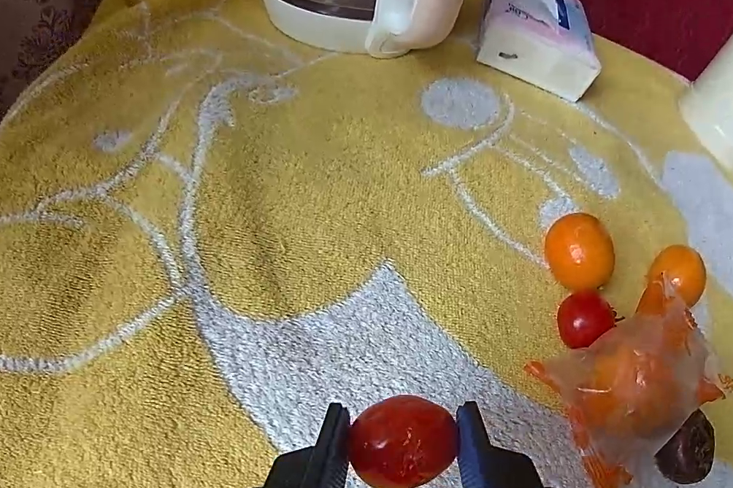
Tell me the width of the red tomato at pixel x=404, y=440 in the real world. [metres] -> about 0.029 m
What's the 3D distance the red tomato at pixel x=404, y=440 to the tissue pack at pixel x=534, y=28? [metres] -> about 0.302 m
